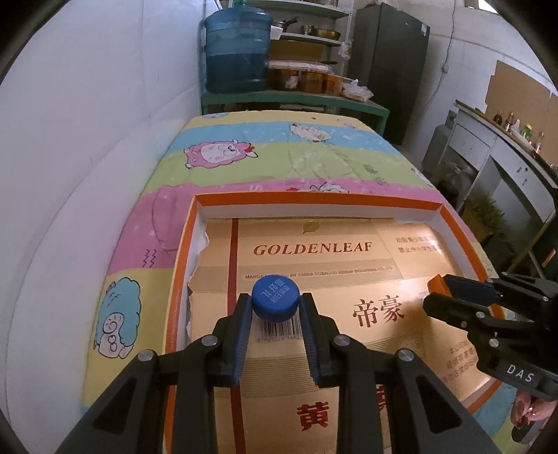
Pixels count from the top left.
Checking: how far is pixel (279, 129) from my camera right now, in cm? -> 40 cm, roughly.
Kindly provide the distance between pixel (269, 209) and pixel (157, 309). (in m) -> The distance is about 0.14 m.
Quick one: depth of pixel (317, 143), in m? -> 0.36 m or so.
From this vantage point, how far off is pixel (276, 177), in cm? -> Around 27 cm.
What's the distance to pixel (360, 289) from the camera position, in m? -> Roughly 0.16 m.
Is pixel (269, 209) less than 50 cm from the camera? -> Yep
